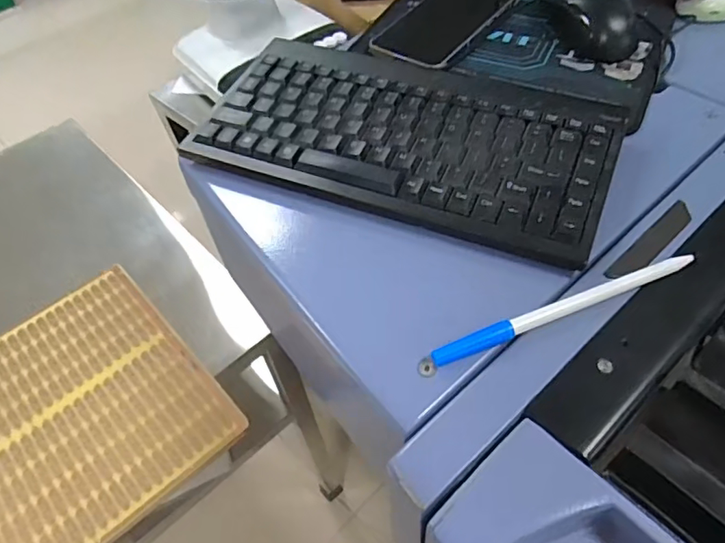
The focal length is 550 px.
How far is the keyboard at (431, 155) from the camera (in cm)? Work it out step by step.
Opposite edges: (231, 87), (607, 197)
True size across the view ≈ 28.2 cm
Apparent size = √((607 − 231)² + (197 − 87)²) = 392 px
Depth = focal length × true size / apparent size = 550 × 28.2 / 392 = 39.6 cm
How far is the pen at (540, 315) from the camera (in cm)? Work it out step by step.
Opposite edges: (420, 368), (694, 255)
True size across the view ≈ 17.1 cm
Apparent size = √((694 − 420)² + (368 − 255)²) = 296 px
Depth = focal length × true size / apparent size = 550 × 17.1 / 296 = 31.8 cm
